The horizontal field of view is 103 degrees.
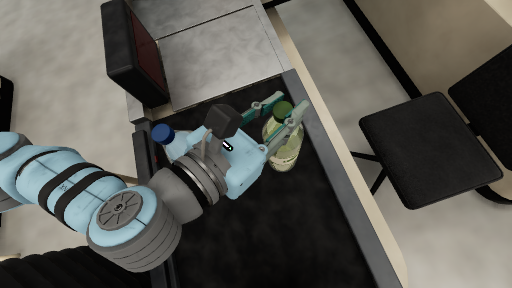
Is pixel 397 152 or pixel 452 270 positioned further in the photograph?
pixel 452 270

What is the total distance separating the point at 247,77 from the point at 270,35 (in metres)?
0.190

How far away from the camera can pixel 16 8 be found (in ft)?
7.834

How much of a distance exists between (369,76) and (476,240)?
3.997ft

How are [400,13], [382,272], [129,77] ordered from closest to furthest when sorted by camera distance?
[382,272]
[129,77]
[400,13]

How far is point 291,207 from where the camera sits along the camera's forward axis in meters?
0.544

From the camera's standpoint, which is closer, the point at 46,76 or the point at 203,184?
the point at 203,184

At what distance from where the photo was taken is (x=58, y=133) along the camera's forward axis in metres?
1.764

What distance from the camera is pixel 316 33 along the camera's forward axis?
1.774 meters

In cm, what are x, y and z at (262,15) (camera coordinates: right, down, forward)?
(2.4, -48.3, 77.1)

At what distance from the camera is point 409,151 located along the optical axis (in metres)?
0.937

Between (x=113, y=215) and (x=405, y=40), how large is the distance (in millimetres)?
1813

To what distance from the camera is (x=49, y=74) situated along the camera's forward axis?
199.5 cm

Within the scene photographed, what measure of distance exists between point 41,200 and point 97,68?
230.0 centimetres

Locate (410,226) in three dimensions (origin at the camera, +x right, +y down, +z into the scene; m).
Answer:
(0.937, 0.501, 1.244)

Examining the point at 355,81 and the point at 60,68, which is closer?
the point at 355,81

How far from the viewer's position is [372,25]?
1.620m

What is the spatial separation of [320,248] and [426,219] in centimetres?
116.4

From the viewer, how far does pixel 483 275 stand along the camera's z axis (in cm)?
113.1

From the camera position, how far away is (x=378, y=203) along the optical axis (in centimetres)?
130.4

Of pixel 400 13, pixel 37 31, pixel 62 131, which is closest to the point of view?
pixel 400 13

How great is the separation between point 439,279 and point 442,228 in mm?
278

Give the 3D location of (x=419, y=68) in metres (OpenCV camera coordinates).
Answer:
(1.075, -0.496, 1.348)
